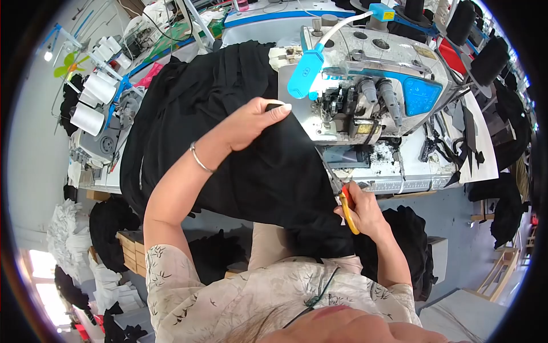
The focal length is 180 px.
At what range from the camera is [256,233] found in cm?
56.7

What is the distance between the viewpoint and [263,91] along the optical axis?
17.37 inches

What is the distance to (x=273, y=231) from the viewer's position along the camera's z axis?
0.539m

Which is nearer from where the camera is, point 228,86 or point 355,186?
point 355,186

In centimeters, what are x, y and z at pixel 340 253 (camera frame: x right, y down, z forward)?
(19.0, 23.4, 45.7)

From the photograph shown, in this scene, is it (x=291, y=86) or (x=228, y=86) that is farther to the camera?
(x=228, y=86)

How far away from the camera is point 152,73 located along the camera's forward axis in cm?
77.0

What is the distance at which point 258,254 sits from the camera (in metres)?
0.540

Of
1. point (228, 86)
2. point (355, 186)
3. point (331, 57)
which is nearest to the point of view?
point (331, 57)

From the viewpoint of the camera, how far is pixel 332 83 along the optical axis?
0.798 ft

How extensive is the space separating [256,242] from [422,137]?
626mm

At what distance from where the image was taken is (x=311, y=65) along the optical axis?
0.200m

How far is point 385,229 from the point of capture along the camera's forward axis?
0.922 feet

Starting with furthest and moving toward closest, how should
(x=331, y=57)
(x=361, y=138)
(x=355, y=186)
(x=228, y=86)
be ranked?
(x=228, y=86)
(x=361, y=138)
(x=355, y=186)
(x=331, y=57)

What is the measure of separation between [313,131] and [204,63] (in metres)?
0.504

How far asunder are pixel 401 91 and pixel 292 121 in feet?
0.675

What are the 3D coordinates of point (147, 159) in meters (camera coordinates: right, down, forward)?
(-0.425, -0.047, 0.463)

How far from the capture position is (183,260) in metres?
0.218

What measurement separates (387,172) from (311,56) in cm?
32.7

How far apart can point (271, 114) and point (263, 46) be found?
17.91 inches

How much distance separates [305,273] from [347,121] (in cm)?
30.9

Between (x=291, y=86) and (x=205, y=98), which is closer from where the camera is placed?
(x=291, y=86)

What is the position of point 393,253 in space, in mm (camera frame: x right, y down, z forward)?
(235, 160, 267)
